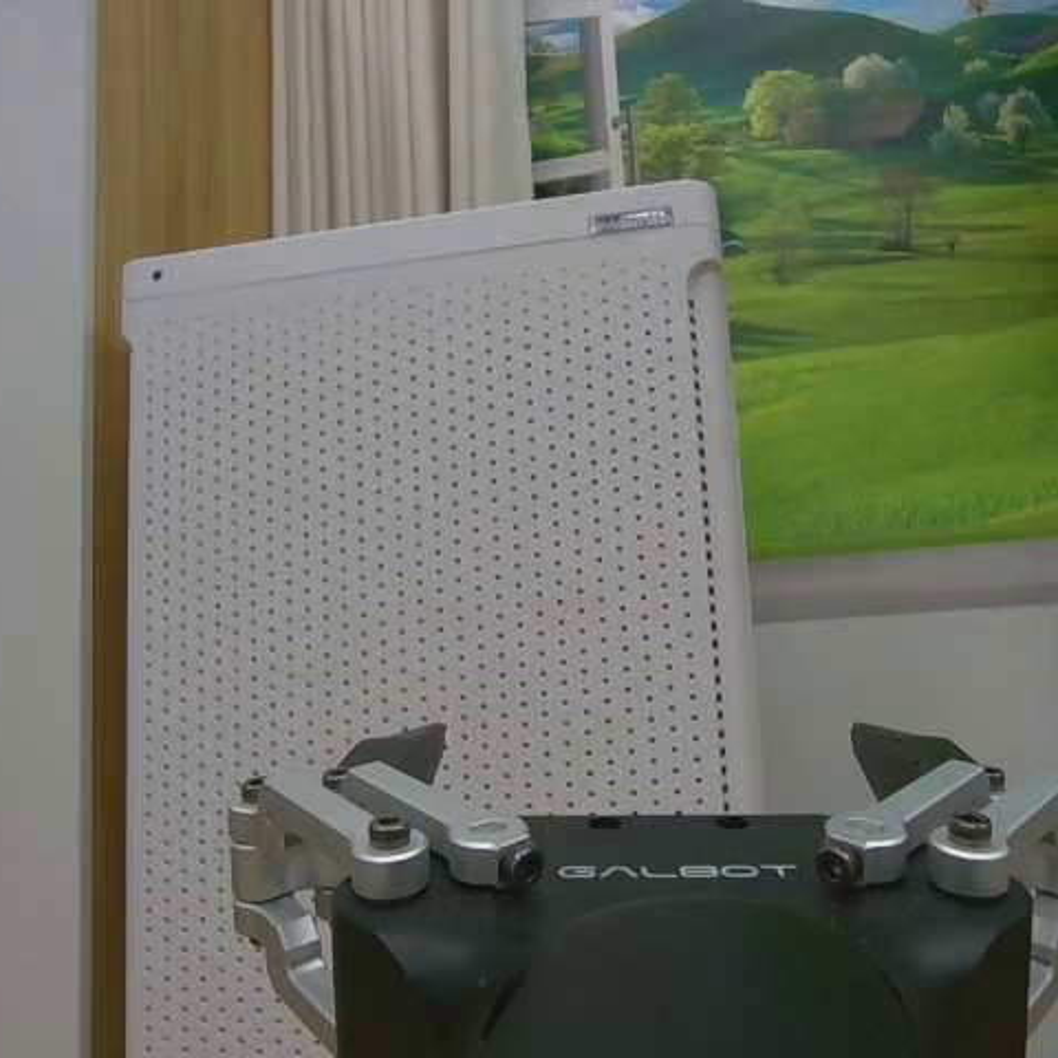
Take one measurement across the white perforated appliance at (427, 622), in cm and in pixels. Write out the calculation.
Actual size ≈ 54.5 cm
Opposite edges: (130, 641), (748, 603)
Size in the image = √((748 - 130)² + (641 - 603)²) = 619 px
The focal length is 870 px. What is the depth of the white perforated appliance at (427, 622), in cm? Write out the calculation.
Distance = focal length × actual size / size in the image = 870 × 54.5 / 619 = 76.6 cm
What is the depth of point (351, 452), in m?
0.745
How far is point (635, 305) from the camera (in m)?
0.709
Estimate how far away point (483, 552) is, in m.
0.715
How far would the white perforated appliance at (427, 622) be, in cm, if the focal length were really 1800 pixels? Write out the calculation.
Distance = focal length × actual size / size in the image = 1800 × 54.5 / 619 = 158.5 cm
